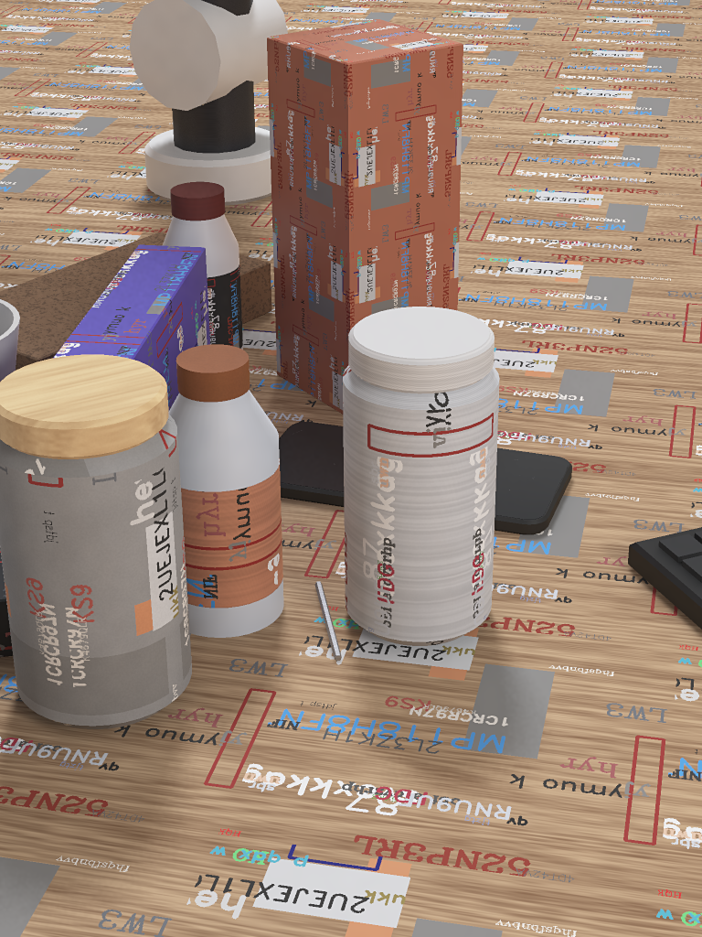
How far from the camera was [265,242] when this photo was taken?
3.864ft

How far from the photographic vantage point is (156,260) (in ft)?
2.89

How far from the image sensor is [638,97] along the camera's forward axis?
152.1cm

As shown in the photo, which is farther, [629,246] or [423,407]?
[629,246]

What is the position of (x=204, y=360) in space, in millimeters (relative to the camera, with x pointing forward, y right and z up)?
(689, -60, 44)

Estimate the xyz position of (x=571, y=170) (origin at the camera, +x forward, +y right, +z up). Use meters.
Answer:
(1.323, 0.175, 0.235)

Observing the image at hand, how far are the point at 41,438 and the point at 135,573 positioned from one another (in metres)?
0.07

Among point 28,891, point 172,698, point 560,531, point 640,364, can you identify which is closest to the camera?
point 28,891

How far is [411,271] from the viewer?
90.1 centimetres

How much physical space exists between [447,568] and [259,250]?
51.9 centimetres

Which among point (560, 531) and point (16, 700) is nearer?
point (16, 700)

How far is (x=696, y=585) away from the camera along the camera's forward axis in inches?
28.76

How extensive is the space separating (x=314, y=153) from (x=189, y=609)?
277 millimetres

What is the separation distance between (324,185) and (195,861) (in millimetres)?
405

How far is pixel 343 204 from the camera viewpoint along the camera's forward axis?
2.835 ft

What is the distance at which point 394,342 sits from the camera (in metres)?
0.67

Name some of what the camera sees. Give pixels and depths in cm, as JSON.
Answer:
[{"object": "bottle", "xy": [228, 495], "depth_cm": 69.1}]

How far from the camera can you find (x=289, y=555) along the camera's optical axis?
78.4cm
